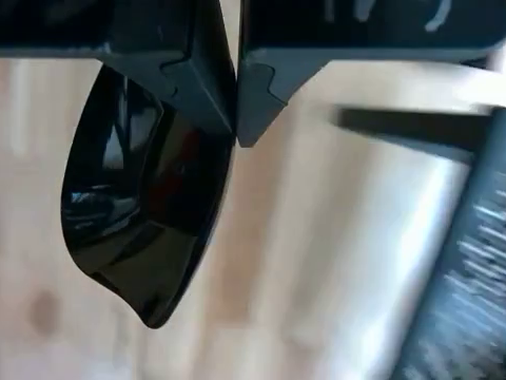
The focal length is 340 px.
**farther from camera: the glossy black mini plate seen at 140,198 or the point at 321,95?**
The point at 321,95

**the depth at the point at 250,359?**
Around 29.5 cm

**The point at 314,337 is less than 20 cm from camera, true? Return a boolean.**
False

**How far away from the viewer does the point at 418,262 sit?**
Around 30.6 cm

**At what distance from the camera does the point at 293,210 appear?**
Around 26.4 cm

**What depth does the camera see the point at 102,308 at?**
Around 25.3 cm

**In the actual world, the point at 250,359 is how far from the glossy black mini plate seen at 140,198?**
Around 22.4 cm

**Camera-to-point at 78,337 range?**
Around 25.5 cm

